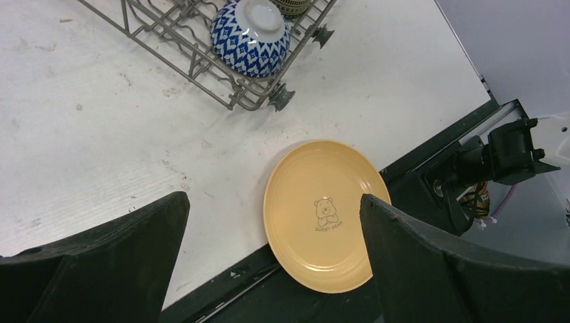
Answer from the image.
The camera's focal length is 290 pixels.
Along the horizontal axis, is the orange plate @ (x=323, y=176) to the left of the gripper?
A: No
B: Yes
A: No
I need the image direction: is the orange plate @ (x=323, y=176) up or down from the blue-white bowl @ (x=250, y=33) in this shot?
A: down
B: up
A: down
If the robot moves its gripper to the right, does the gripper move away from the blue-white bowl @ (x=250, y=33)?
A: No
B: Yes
B: Yes
